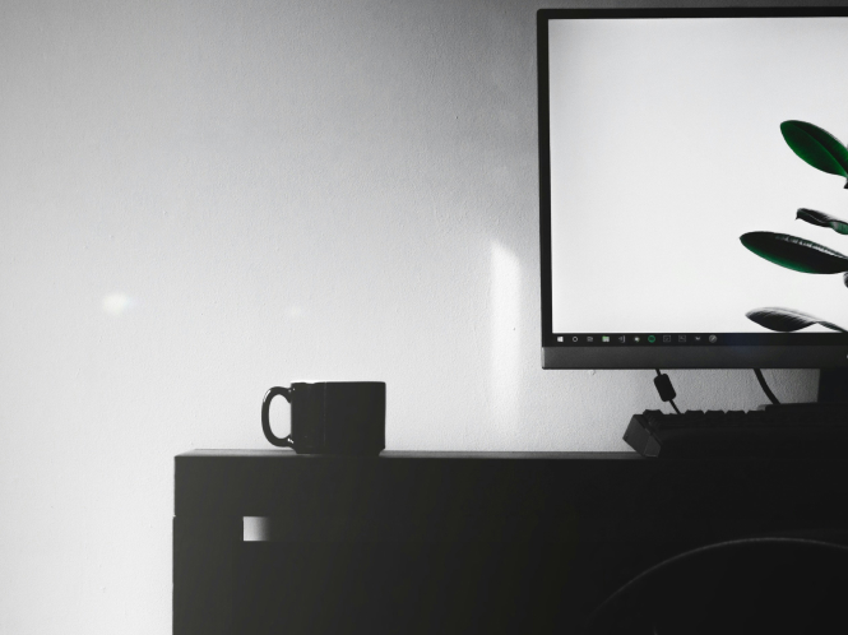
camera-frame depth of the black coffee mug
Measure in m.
~0.926 metres

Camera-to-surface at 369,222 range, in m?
~1.169 metres

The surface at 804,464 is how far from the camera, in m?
~0.851 metres

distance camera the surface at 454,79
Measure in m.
~1.177 metres

